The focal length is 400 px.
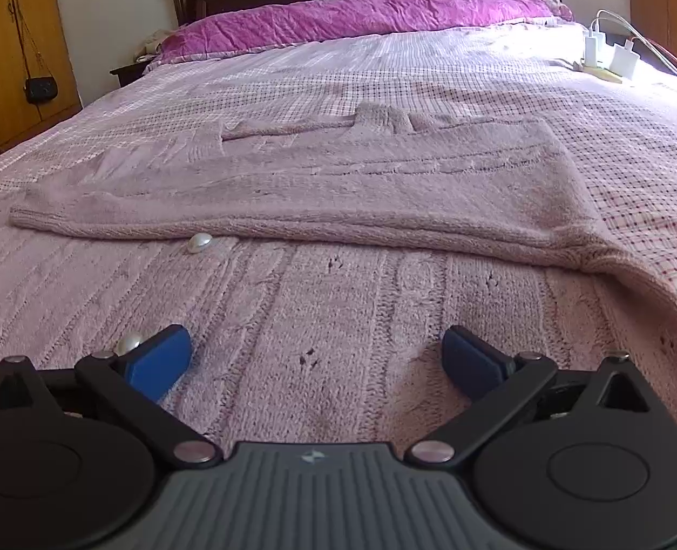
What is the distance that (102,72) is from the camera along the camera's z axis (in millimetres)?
2061

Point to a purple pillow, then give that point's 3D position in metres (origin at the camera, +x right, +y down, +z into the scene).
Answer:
(359, 15), at (0.093, -0.953, 1.274)

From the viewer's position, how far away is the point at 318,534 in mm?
47

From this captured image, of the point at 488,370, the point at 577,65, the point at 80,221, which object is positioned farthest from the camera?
the point at 577,65

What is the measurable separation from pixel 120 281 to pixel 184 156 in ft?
0.64

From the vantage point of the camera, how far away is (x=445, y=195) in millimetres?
224

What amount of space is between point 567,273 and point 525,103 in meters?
0.29

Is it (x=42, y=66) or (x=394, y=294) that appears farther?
(x=42, y=66)

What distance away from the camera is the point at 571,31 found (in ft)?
3.53

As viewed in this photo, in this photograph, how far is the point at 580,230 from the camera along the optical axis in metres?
0.17

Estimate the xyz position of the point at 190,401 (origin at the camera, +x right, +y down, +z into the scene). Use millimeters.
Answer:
(-51, 46, 131)

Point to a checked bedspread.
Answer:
(478, 60)

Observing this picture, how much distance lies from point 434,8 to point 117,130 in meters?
1.32

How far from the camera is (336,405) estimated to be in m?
0.13

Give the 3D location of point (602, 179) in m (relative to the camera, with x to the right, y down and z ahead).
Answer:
(0.179, -0.059, 0.225)

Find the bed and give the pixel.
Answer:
(532, 56)

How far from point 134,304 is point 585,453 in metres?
0.18

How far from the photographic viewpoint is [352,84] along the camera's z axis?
18.25 inches

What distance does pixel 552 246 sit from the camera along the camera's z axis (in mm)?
170

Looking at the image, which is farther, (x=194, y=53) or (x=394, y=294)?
(x=194, y=53)
